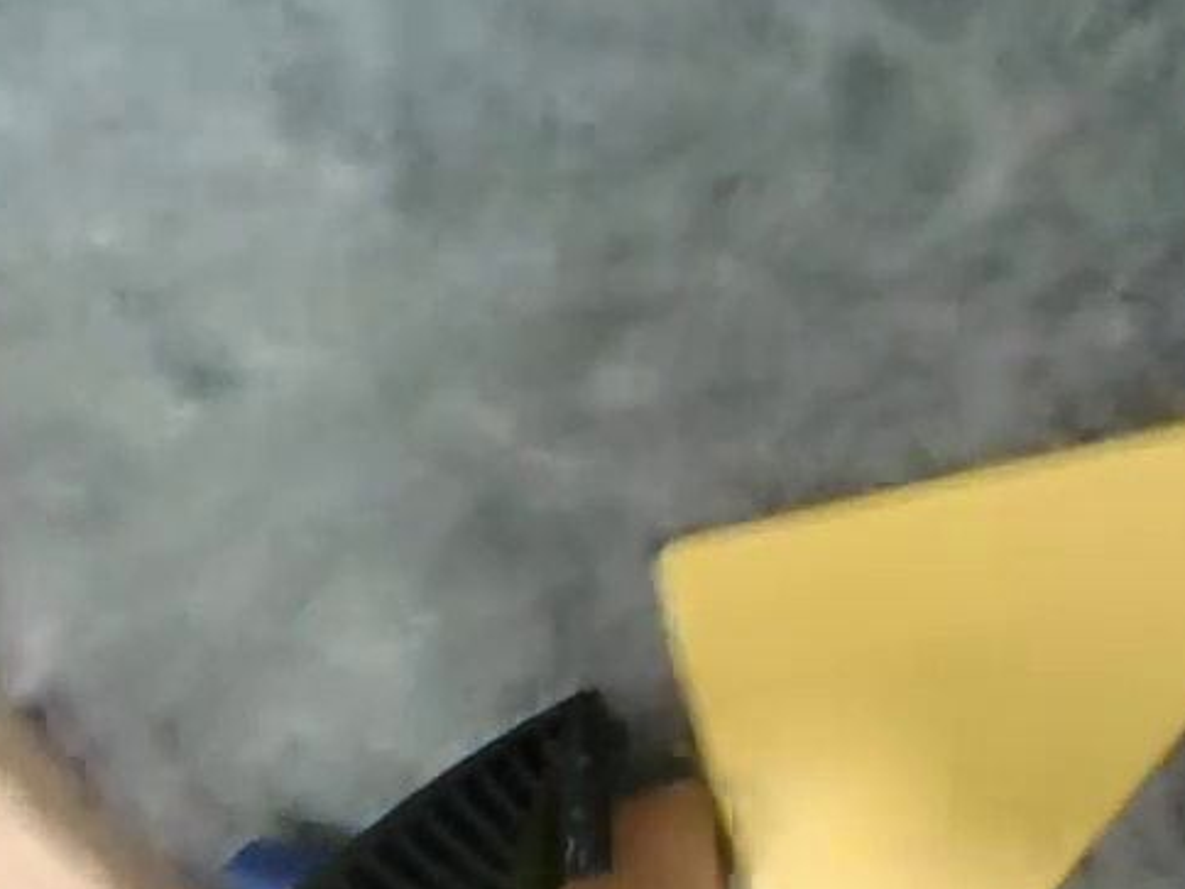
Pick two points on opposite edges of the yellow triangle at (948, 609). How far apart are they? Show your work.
Real span ≈ 4.2 cm
Edge pixels: (822, 505), (1147, 773)
Span in the image = √((1147 − 822)² + (773 − 505)²) = 421 px
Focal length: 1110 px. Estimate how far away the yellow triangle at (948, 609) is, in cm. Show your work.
Depth = focal length × real span / span in the image = 1110 × 4.2 / 421 = 11.1 cm
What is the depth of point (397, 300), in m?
0.110
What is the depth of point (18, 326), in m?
0.117
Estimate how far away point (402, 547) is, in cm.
11.9
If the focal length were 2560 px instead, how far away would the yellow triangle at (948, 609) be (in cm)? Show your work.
Depth = focal length × real span / span in the image = 2560 × 4.2 / 421 = 25.5 cm
